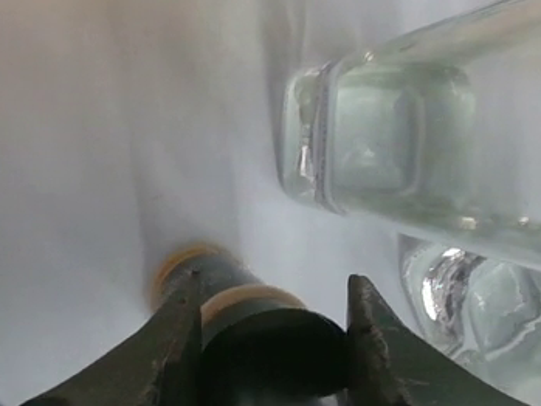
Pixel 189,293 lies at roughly 13.0cm from the camera.
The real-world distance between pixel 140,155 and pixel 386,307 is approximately 13.8cm.
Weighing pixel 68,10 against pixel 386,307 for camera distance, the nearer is pixel 386,307.
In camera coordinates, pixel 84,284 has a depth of 22.8cm.
